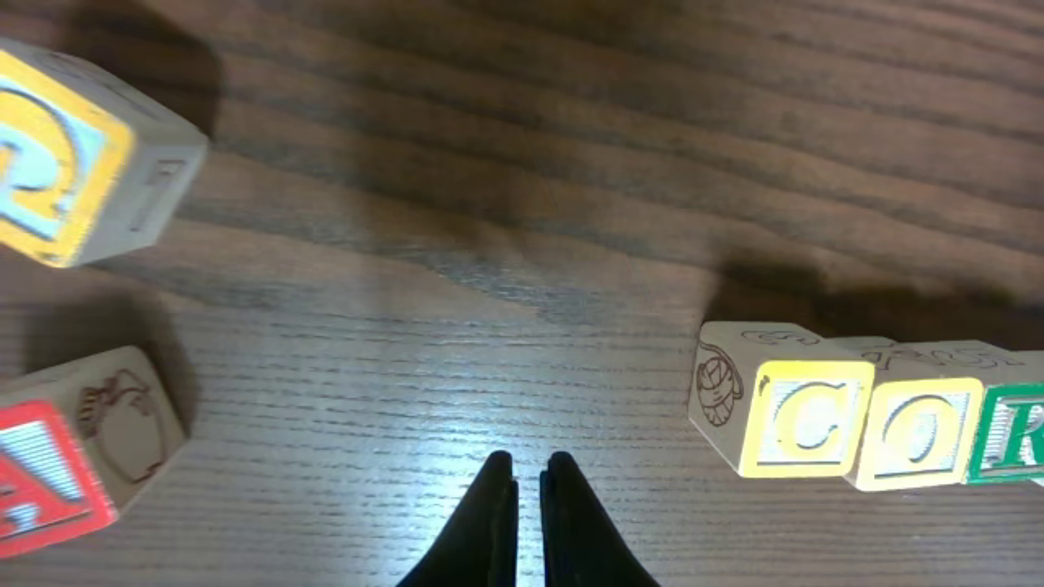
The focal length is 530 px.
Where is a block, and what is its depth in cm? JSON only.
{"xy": [103, 155], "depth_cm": 9.1}
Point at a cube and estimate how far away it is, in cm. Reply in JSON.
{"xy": [92, 437], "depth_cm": 10.6}
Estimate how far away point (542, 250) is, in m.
0.136
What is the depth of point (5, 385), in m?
0.118
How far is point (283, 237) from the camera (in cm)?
12.7
